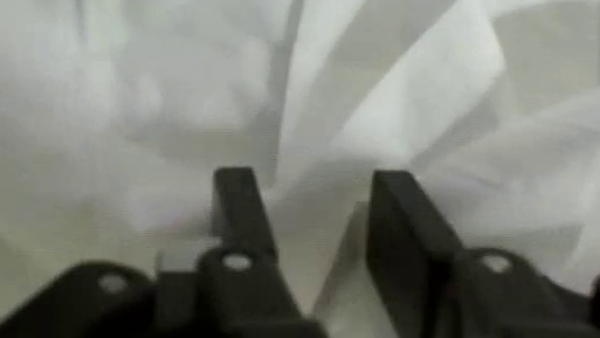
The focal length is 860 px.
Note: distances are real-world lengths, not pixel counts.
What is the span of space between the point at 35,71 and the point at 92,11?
0.061 ft

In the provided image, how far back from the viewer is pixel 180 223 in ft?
0.583

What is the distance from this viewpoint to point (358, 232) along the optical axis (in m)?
0.178

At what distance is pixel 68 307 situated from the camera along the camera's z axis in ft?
0.361

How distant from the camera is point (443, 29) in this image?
0.595ft

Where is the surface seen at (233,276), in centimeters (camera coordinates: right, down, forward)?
(-1.0, 1.5, 12.3)

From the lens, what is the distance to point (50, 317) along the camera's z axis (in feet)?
0.353

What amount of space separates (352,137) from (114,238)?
5.5 cm

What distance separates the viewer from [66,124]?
183 millimetres

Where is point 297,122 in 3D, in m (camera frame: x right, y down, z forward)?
(-0.001, -0.010, 0.182)

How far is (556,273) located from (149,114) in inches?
3.42

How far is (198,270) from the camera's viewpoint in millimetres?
124

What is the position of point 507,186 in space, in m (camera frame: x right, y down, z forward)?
(0.039, 0.003, 0.173)

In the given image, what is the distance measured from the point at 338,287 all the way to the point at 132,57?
2.59 inches

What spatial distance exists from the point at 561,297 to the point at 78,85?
0.106 metres

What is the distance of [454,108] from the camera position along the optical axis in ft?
0.591

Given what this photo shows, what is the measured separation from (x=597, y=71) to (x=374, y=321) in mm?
71

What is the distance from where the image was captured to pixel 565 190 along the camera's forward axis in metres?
0.172
